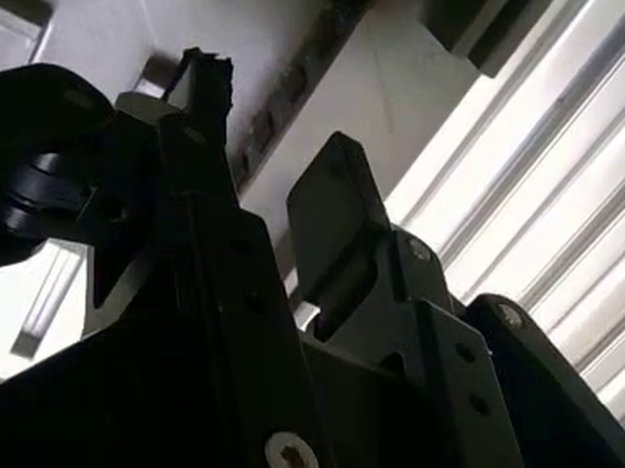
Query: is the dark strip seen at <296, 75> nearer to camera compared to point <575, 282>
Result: yes
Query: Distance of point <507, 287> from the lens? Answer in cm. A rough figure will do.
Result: 27 cm
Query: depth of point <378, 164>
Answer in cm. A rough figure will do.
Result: 22 cm
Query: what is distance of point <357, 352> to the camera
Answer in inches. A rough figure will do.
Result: 4 in
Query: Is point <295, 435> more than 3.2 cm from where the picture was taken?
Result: yes
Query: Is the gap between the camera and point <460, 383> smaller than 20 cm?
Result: yes
